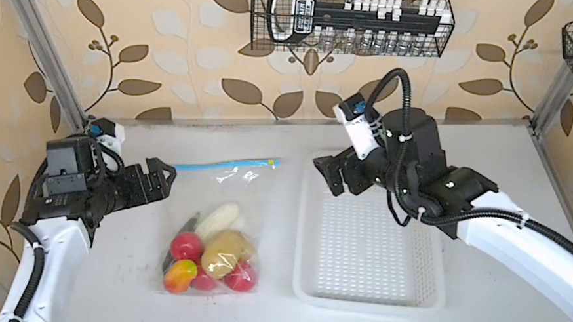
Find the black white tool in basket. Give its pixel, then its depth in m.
(294, 13), 0.849 m
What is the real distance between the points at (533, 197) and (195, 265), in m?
0.764
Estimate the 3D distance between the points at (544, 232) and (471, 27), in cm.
66.9
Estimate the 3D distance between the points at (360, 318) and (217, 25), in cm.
66.7
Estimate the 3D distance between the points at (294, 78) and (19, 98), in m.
0.602
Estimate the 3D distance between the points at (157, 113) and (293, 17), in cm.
52.2
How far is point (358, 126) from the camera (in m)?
0.710
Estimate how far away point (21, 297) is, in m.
0.464
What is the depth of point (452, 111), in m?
1.233
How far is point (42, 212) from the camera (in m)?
0.587
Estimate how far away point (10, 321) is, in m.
0.441
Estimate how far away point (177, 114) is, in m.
1.258
